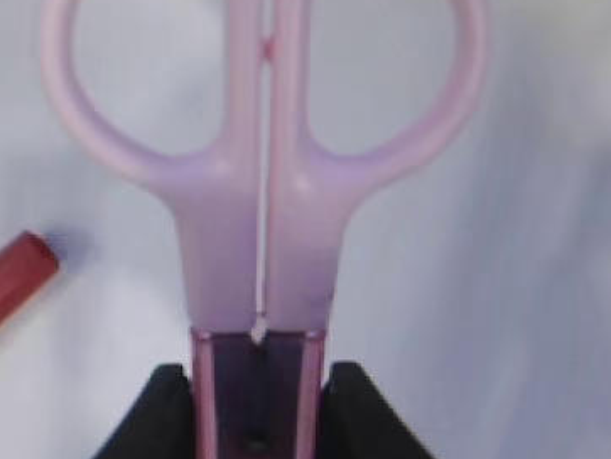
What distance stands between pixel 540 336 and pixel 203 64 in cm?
10.4

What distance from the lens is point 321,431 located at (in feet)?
0.356

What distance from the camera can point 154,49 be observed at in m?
0.197

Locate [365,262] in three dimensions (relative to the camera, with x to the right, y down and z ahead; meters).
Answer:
(0.014, 0.008, 0.202)

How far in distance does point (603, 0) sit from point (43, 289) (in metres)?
0.150

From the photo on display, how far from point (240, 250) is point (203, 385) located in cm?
2.3

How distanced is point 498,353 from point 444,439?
2.5 centimetres

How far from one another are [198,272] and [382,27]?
0.358 ft

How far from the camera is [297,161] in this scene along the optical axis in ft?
0.339

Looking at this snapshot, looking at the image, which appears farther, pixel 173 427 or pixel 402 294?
pixel 402 294

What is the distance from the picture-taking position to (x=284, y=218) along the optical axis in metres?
0.105

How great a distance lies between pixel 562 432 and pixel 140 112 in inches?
5.02

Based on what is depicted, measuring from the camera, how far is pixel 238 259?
0.352ft

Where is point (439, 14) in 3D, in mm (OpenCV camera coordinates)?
(32, -51, 198)

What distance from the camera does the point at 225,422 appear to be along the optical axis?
11.8cm

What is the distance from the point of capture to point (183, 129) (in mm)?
198

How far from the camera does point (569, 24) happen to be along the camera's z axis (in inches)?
7.85

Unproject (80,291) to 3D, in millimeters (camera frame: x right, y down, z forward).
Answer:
(-55, 15, 200)

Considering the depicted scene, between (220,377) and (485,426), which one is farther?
(485,426)

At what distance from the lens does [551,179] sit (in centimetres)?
20.2

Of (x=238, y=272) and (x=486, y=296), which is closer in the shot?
(x=238, y=272)
